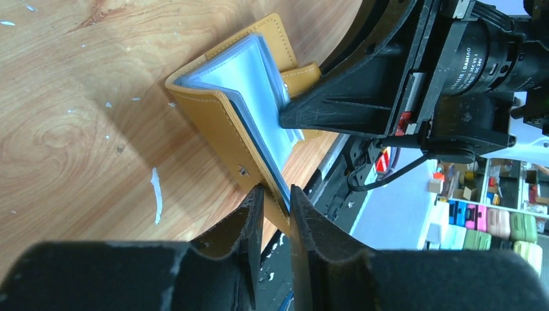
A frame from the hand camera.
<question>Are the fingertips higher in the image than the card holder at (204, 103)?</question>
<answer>No</answer>
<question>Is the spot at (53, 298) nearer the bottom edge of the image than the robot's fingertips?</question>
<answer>Yes</answer>
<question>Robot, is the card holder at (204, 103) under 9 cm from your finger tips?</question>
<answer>Yes</answer>
